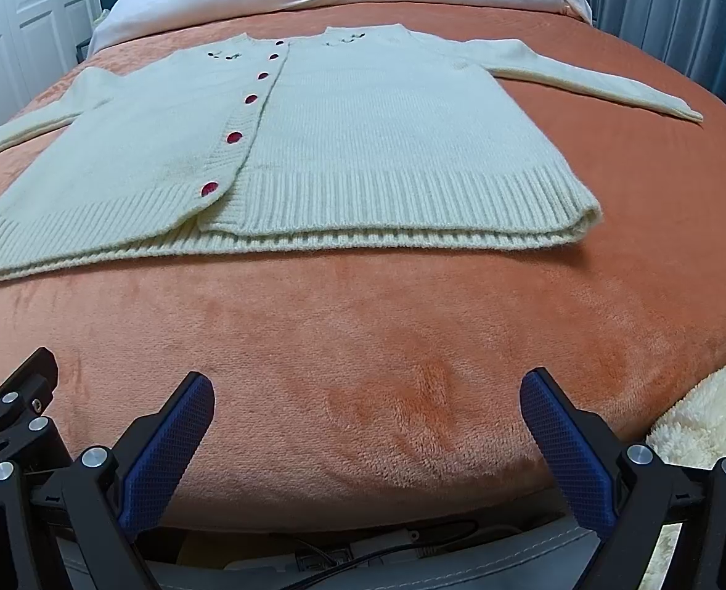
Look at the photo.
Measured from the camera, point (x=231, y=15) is 29.5 inches away.
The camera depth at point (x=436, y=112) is 10.2 inches.
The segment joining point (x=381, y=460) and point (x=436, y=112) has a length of 9.5 inches.
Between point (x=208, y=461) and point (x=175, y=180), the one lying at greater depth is point (x=175, y=180).
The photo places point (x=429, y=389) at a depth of 5.5 inches.
